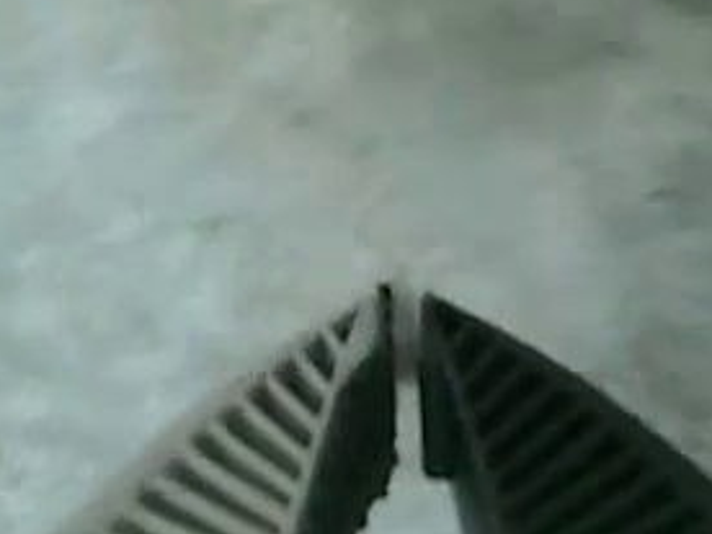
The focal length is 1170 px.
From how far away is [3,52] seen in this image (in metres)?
0.212

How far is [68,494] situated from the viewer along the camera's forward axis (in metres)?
0.232

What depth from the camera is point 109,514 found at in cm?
9.7

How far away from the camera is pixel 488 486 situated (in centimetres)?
10.5

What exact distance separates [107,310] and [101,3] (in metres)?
0.055

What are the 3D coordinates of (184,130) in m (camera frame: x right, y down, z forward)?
(-0.030, -0.024, 0.210)

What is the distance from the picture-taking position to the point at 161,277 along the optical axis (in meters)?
0.217

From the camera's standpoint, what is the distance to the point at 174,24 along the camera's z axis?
205 mm

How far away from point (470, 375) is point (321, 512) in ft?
0.081

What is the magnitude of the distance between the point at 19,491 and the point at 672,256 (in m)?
0.130

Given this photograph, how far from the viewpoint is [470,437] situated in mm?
111

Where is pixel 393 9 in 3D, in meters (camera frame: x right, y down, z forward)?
(0.006, -0.044, 0.197)

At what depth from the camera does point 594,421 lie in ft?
0.359

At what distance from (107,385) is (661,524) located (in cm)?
14.7

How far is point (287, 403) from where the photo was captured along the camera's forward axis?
107mm

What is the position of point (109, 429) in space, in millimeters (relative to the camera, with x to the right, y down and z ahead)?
(-45, 29, 228)

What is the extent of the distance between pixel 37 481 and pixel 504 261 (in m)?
0.099
